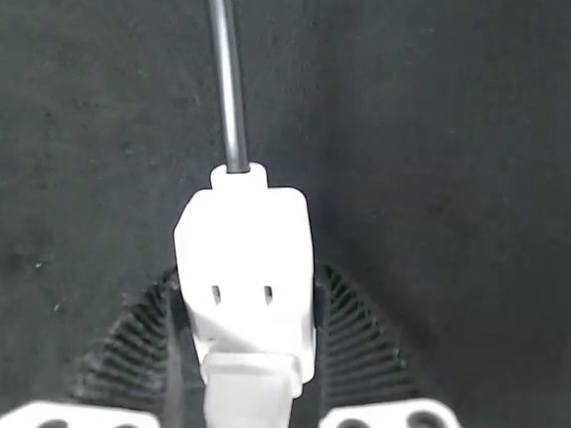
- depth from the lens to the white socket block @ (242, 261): 10 centimetres.
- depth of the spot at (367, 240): 14 centimetres.
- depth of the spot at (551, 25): 13 centimetres.
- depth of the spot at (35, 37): 12 centimetres.
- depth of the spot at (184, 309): 11 centimetres.
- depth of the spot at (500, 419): 16 centimetres.
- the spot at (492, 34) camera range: 13 centimetres.
